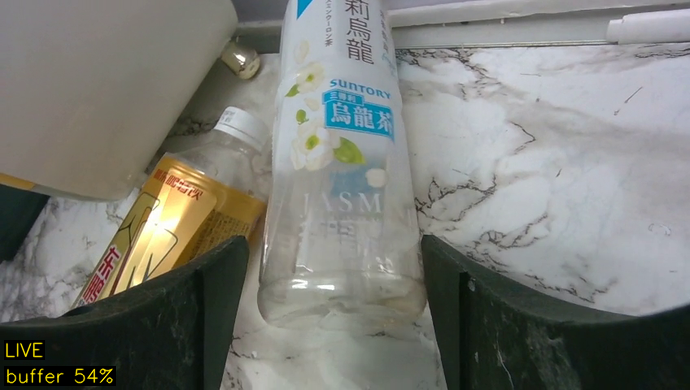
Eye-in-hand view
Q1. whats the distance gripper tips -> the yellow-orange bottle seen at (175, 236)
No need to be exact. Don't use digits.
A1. nine centimetres

